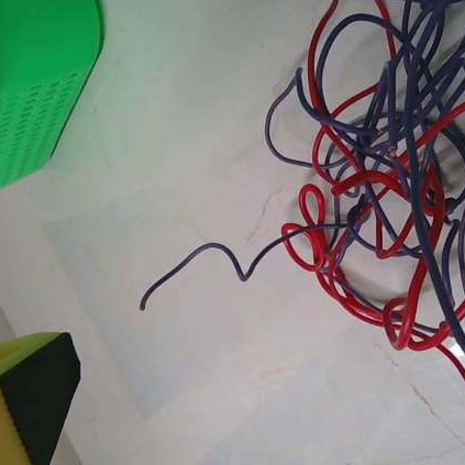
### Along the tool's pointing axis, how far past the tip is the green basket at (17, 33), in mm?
147 mm

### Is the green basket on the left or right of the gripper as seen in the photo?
left

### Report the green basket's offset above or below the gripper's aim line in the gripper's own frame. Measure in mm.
up: 52 mm

